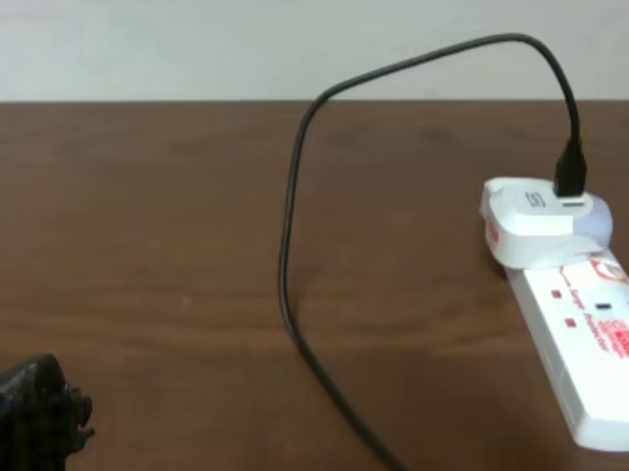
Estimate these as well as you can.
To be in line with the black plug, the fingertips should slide 5.0 inches right.
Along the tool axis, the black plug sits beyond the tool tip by 9.7 inches.
